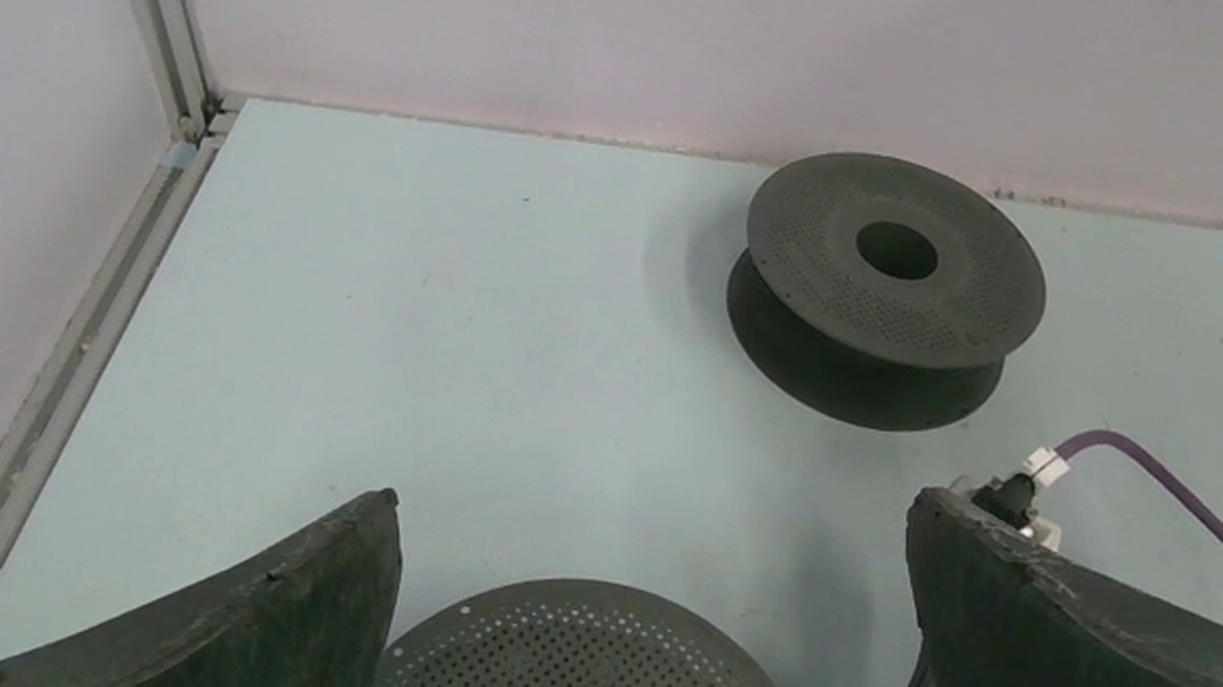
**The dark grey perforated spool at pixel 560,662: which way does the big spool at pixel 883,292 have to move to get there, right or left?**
left

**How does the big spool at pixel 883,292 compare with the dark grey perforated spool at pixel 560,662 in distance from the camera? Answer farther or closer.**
farther

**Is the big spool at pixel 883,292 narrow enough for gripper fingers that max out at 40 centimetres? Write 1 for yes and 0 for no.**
1

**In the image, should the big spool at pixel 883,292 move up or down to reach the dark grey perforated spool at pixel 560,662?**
down

